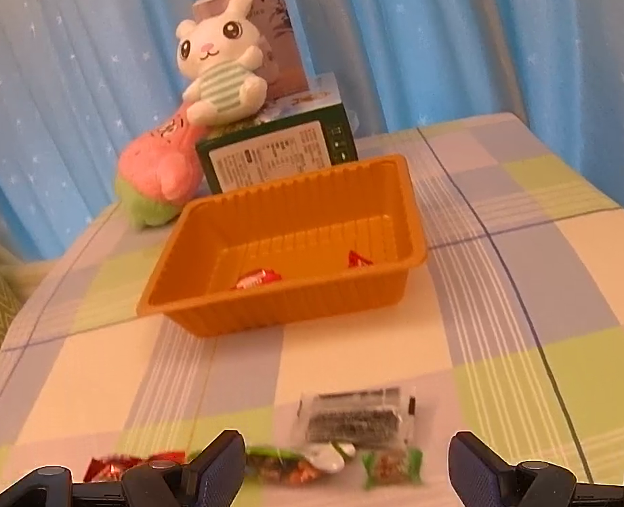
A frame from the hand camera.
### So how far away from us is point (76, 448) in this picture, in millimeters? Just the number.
413

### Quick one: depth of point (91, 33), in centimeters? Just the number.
96.8

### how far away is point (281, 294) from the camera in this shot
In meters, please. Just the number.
0.444

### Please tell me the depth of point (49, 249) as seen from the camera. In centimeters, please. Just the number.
147.2

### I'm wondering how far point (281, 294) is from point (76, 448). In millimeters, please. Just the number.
243

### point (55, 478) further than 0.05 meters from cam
yes

